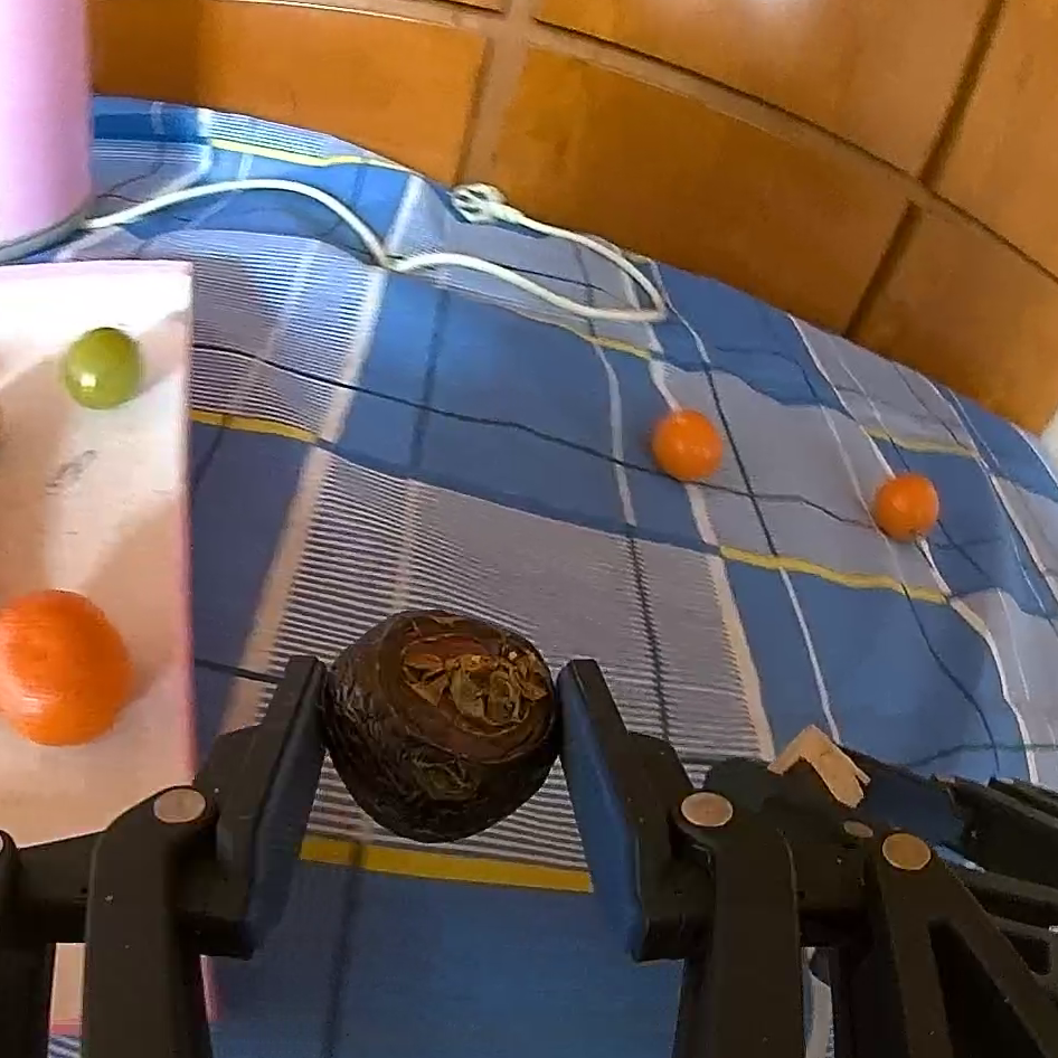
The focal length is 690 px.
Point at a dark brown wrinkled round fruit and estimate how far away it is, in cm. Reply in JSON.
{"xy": [442, 727], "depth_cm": 10.2}
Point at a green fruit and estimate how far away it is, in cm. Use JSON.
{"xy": [100, 368], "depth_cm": 23.2}
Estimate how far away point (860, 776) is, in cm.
14.8
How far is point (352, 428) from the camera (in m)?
0.284
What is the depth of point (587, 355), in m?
0.369
